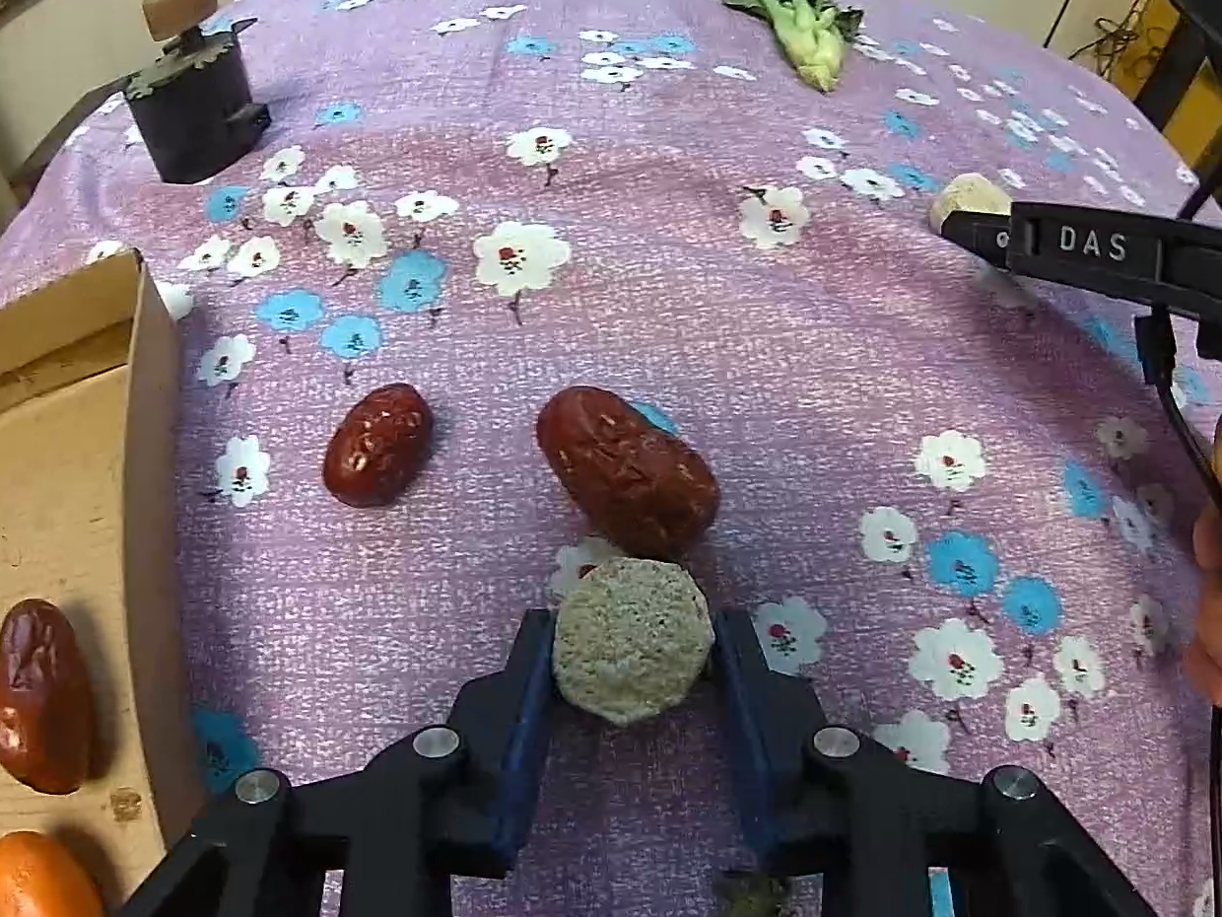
Numbering the items starting from the image's left edge, which gets number 1, the smaller red date near x=379, y=446 or the large red date near x=628, y=470?
Answer: the smaller red date
If a vertical line swept across the image from left to right, which would it hit last: the smaller red date near x=379, y=446 or the pale grainy ball?
Answer: the pale grainy ball
Suppose the photo is turned upside down. Does the smaller red date near x=379, y=446 end up nearer the bottom than the pale grainy ball?
Answer: yes
